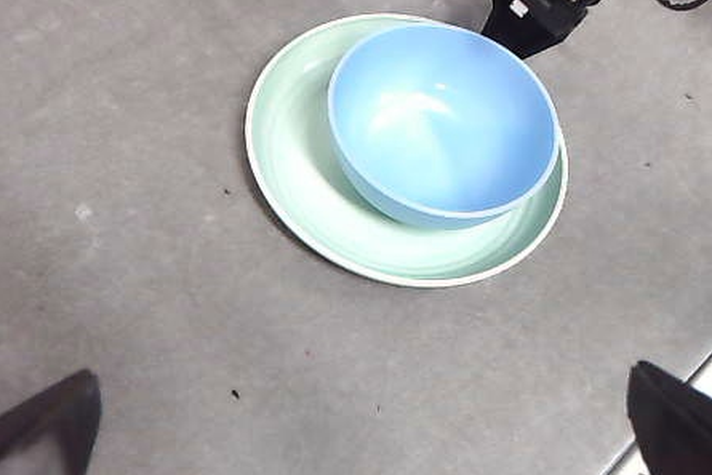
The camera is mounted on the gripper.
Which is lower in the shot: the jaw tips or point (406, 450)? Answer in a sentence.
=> Point (406, 450) is lower in the shot.
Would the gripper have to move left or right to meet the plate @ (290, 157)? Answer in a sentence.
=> In this image, the plate @ (290, 157) sits on the gripper's left.
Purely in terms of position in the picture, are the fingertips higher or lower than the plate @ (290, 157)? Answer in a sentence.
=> The fingertips are lower in the picture.
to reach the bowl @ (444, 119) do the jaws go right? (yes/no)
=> Yes.
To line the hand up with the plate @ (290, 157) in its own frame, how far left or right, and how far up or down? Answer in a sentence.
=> In the end effector's frame, pointing the fingers straight at the plate @ (290, 157) calls for a shift of 5 centimeters left and 5 centimeters down.
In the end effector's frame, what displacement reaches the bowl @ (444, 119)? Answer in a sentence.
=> The fingertips will meet the bowl @ (444, 119) after a gripper-frame move of 5 centimeters right, 4 centimeters down and 36 centimeters forward.
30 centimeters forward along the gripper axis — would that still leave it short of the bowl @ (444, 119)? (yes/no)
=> Yes.
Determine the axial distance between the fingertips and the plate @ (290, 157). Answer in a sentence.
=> Along where the gripper points, the separation between its tips and the plate @ (290, 157) is 32 centimeters.
